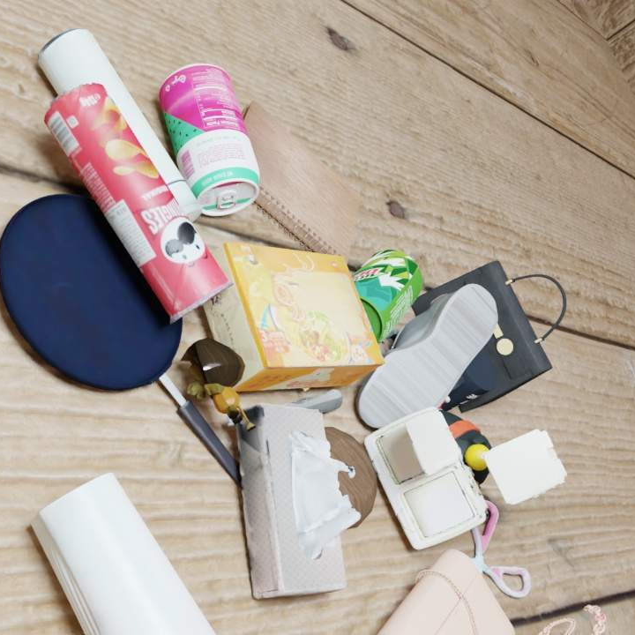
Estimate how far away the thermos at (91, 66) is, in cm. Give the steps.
Edges: (68, 30), (191, 220)
Actual size across the view ≈ 24.0 cm
Size in pixels = √((191 - 68)² + (220 - 30)²) = 226 px
Focal length ≈ 810 px
Depth = focal length × actual size / size in pixels = 810 × 24.0 / 226 = 86.0 cm
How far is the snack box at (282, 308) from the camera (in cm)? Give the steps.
Edges: (205, 316), (367, 316)
Actual size across the view ≈ 17.9 cm
Size in pixels = 367 - 205 = 162 px
Depth = focal length × actual size / size in pixels = 810 × 17.9 / 162 = 89.5 cm
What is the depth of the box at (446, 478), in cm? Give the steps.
Edges: (388, 503), (546, 431)
Actual size across the view ≈ 18.7 cm
Size in pixels = √((546 - 388)² + (503 - 431)²) = 174 px
Depth = focal length × actual size / size in pixels = 810 × 18.7 / 174 = 87.1 cm
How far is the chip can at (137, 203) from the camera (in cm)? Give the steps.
Edges: (67, 92), (202, 305)
Actual size across the view ≈ 24.4 cm
Size in pixels = √((202 - 67)² + (305 - 92)²) = 252 px
Depth = focal length × actual size / size in pixels = 810 × 24.4 / 252 = 78.4 cm
